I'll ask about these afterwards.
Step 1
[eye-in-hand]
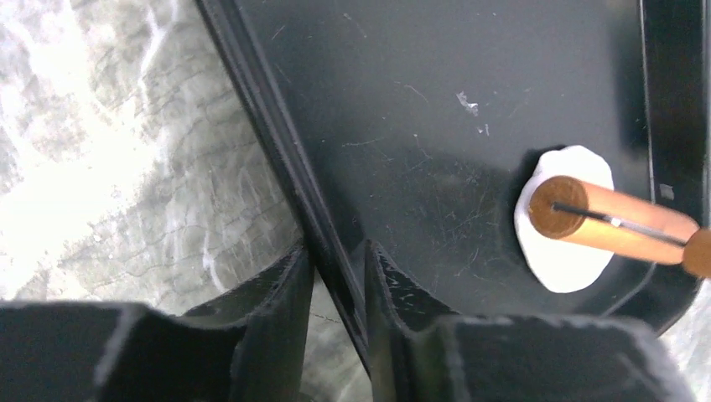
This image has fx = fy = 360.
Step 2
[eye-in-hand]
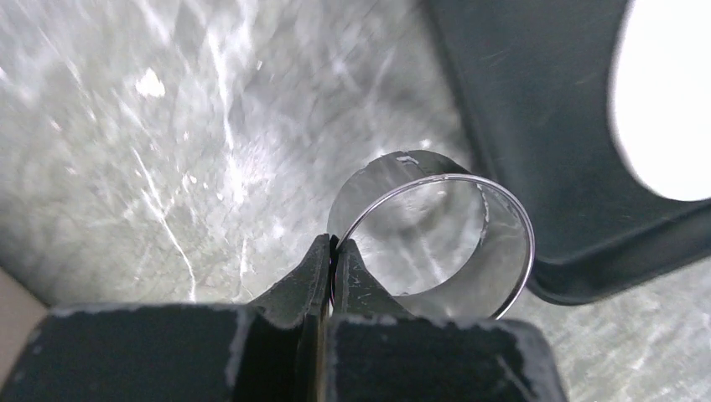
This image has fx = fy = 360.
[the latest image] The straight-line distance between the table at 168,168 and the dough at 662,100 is 10.1 inches.
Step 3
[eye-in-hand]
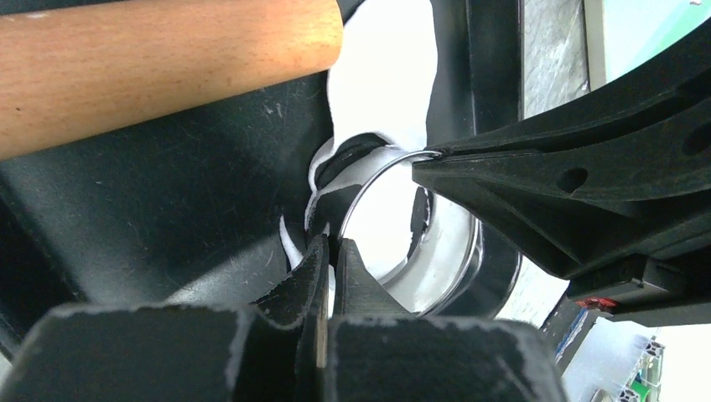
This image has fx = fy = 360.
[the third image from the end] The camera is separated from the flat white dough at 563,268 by 8.2 inches.
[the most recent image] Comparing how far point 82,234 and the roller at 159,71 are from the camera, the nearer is the roller at 159,71.
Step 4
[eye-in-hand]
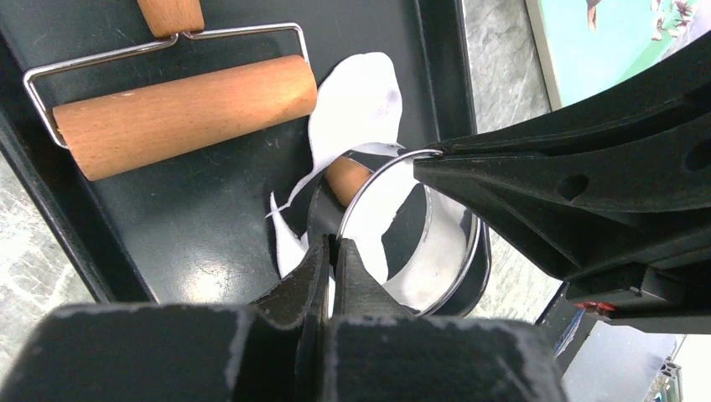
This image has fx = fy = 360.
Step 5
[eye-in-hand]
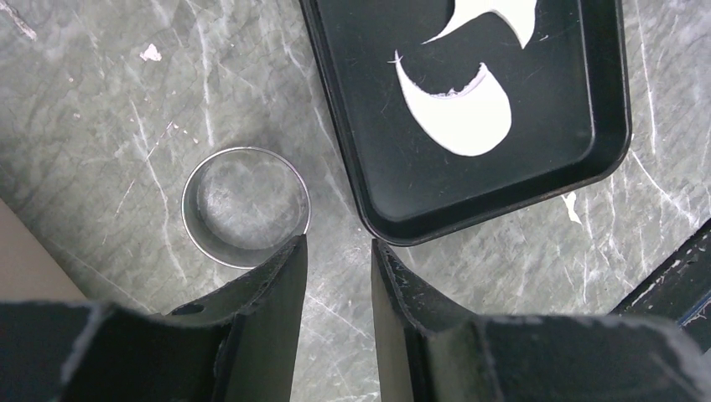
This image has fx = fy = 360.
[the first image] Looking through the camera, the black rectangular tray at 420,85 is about 6.2 inches away.
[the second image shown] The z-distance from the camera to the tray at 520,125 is 7.3 inches.
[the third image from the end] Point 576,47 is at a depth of 10.7 inches.
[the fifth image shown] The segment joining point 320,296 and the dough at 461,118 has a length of 7.2 inches.
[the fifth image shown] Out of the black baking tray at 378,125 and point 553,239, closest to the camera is the black baking tray at 378,125.
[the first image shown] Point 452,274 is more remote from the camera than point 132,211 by 2.4 inches.
